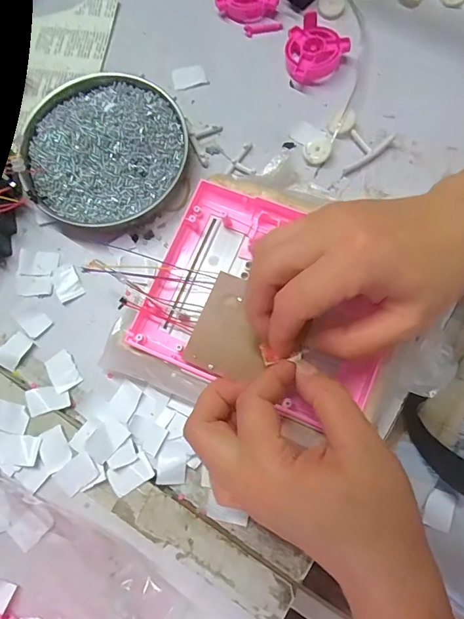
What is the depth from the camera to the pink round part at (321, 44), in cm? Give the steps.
Edge pixels: (333, 29), (292, 82)
Physical size across the line of sight ~ 5.7 cm
Size in pixels = sqrt((333 - 292)**2 + (82 - 29)**2) = 67 px
Focal length ~ 420 px
Distance from the camera = focal length * physical size / size in pixels = 420 * 5.7 / 67 = 35.7 cm
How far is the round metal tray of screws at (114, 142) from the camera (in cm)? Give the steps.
Edge pixels: (19, 152), (188, 152)
Physical size across the line of sight ~ 14.1 cm
Size in pixels = 188 - 19 = 169 px
Distance from the camera = focal length * physical size / size in pixels = 420 * 14.1 / 169 = 35.0 cm
